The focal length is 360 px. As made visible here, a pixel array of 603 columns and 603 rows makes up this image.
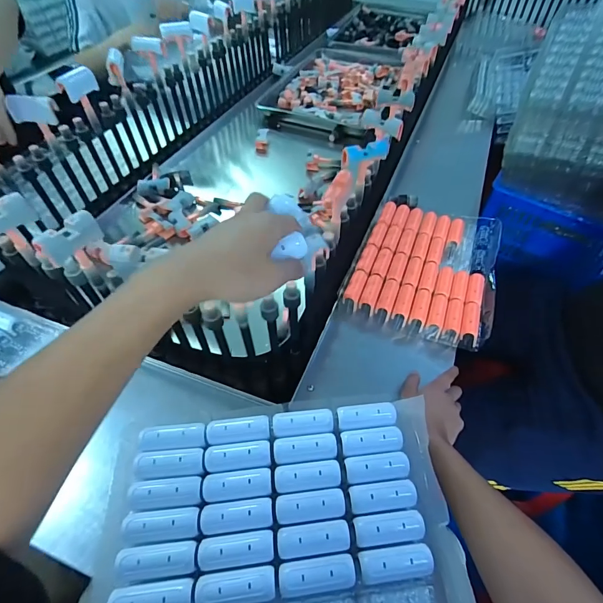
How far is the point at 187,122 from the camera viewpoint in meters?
1.116

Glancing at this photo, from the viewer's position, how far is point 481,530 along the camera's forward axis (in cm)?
35.7

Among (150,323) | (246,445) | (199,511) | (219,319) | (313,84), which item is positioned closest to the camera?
(150,323)

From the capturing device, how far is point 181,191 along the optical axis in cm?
94.7

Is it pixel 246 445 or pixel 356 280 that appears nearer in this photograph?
pixel 246 445

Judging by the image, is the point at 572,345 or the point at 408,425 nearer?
the point at 408,425

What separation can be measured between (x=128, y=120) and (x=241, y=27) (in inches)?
23.79

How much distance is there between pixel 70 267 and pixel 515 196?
1.127 metres

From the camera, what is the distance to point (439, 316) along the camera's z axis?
64.6cm

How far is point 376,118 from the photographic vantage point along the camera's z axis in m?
0.671

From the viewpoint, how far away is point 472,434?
80.0cm

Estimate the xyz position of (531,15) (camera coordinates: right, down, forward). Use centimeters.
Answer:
(124.6, -153.9, 192.9)

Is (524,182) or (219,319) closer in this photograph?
(219,319)

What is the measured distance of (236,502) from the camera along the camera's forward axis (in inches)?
15.68

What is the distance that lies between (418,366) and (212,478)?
0.385 m

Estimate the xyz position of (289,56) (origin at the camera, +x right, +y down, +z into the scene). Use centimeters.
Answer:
(-4.8, -103.1, 156.5)

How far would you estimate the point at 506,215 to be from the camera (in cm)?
109.4

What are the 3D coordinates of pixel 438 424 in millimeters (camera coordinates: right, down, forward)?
(197, 177, 497)

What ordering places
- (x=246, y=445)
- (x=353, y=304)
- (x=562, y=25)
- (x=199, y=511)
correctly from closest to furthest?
(x=199, y=511), (x=246, y=445), (x=353, y=304), (x=562, y=25)

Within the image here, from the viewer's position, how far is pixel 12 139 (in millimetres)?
664

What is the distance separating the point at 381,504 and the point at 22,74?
6.853ft

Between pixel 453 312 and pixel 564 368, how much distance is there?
1.041 ft

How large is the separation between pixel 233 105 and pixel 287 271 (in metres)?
1.180
